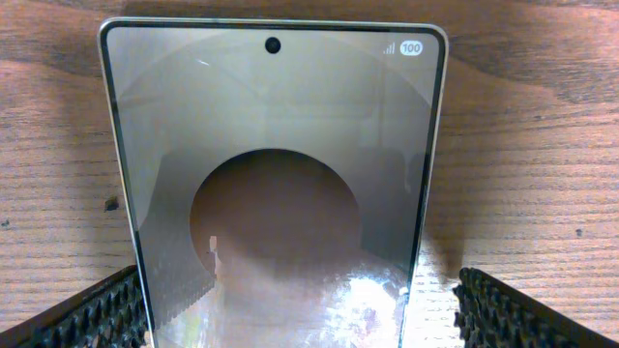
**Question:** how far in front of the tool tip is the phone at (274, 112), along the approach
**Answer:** about 6 mm

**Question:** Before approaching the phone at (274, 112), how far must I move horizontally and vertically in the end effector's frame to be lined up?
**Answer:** 8 mm left, 52 mm up

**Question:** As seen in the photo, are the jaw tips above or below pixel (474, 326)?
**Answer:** above

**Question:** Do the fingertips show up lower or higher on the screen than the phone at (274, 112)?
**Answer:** lower

